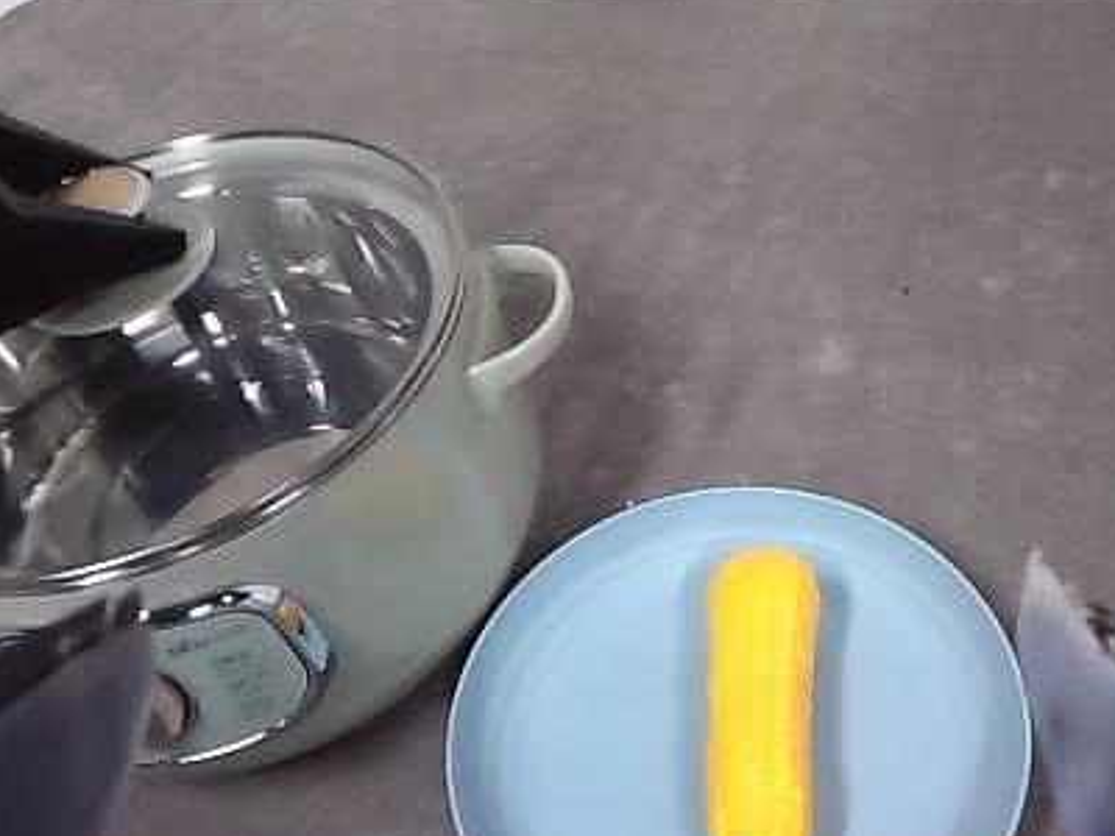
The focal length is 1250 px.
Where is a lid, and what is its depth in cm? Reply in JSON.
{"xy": [268, 355], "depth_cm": 57.6}
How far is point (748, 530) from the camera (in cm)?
50.0
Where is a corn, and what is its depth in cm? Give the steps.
Location: (762, 734)
Opposite edges: (706, 735), (812, 735)
Apparent span = 812 − 706 = 106 px
Physical span ≈ 3.5 cm
Distance = focal length × physical span ÷ apparent span = 1250 × 3.5 ÷ 106 = 41.3 cm
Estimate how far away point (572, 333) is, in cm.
62.7
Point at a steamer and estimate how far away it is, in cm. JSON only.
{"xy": [436, 500], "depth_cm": 43.6}
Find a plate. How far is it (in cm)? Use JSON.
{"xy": [575, 776], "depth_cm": 44.8}
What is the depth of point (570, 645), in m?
0.485
